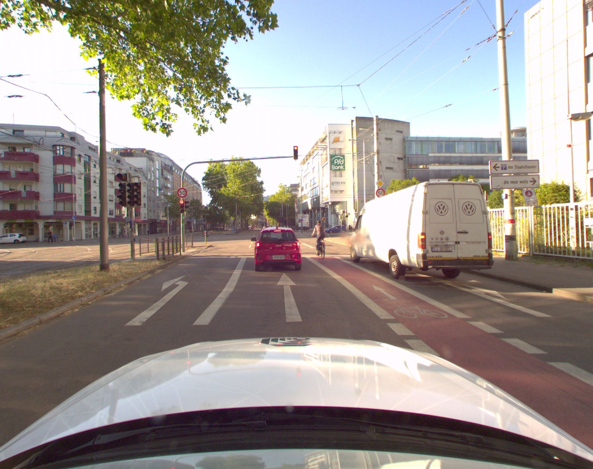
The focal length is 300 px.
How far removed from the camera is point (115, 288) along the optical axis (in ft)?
23.6

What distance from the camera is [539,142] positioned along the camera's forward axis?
29.7 meters

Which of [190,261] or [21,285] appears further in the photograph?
[190,261]

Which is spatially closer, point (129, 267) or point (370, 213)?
point (129, 267)

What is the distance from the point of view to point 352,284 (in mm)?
7739

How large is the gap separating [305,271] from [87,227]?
5410cm

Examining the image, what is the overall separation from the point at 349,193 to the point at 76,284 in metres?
68.8

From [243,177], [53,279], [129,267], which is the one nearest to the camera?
[53,279]

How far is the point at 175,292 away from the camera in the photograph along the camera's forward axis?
22.4 feet

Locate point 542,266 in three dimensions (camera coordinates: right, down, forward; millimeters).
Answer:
(7661, 981, 9892)

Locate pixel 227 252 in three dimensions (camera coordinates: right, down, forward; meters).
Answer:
(-3.98, 1.01, 16.94)

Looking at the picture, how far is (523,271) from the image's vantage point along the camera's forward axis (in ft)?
30.4

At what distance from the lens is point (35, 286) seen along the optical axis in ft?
21.6

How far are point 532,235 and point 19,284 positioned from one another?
16.4 m

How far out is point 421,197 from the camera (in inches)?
302

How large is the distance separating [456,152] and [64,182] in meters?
78.7

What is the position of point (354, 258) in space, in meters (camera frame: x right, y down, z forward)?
(2.39, 0.99, 12.88)

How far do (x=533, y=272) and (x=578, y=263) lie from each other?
2.29 meters

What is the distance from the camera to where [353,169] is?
227 ft

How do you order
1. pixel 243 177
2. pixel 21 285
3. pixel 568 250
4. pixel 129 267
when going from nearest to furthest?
pixel 21 285 < pixel 129 267 < pixel 568 250 < pixel 243 177

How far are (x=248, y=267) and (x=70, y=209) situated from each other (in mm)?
46617

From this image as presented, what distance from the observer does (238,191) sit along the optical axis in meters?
68.3

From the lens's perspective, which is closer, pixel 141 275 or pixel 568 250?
pixel 141 275
